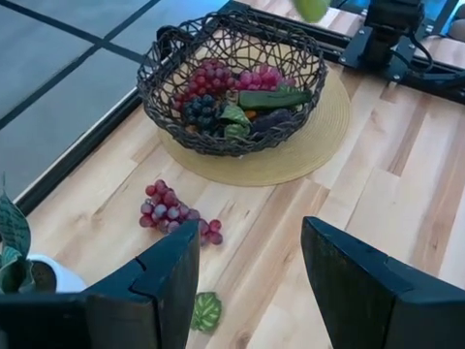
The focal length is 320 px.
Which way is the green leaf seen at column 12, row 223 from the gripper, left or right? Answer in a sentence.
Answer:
The green leaf seen at column 12, row 223 lies to the gripper's left.
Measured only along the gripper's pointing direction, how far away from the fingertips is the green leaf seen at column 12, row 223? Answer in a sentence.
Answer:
Along the gripper's pointing direction, the green leaf seen at column 12, row 223 lies ahead of the fingertips by 7.3 inches.
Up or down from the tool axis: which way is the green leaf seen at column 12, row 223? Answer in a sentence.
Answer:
For pointing at the green leaf seen at column 12, row 223, the required vertical shift in gripper coordinates is down.
